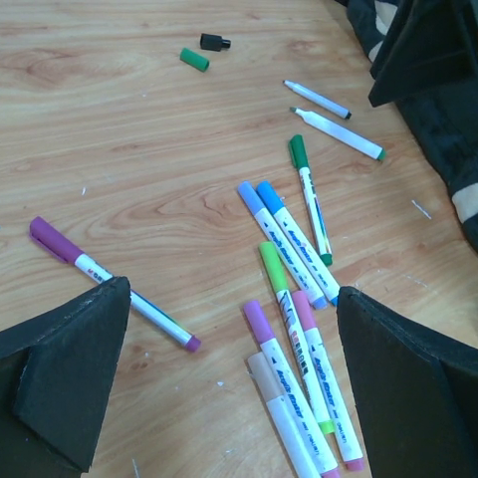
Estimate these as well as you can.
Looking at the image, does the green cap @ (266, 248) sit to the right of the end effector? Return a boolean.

True

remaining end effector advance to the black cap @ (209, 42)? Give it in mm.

About 360 mm, forward only.

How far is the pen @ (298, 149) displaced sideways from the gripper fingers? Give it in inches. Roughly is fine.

About 2 in to the right.

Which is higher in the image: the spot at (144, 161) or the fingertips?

The spot at (144, 161) is higher in the image.

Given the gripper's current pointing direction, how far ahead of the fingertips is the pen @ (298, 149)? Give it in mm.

228 mm more.

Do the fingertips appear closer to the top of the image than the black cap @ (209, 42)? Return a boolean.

False.

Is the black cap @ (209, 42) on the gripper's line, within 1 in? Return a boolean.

False

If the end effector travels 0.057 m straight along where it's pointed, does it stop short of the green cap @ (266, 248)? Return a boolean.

True

